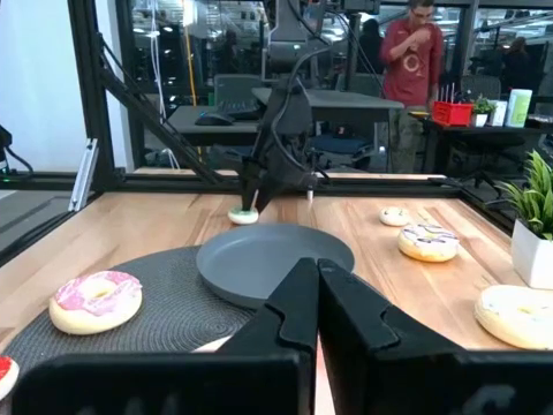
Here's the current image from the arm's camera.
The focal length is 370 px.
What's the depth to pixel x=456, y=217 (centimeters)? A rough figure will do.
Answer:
Approx. 67 centimeters.
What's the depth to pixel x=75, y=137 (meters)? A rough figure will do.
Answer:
Approx. 3.18 meters.
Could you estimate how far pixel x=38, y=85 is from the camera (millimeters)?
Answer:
Approx. 2853 millimeters.
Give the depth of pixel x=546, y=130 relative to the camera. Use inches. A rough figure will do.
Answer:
Approx. 90 inches.
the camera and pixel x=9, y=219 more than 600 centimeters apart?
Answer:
No.
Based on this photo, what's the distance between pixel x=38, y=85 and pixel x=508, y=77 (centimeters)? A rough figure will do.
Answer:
Approx. 401 centimeters.
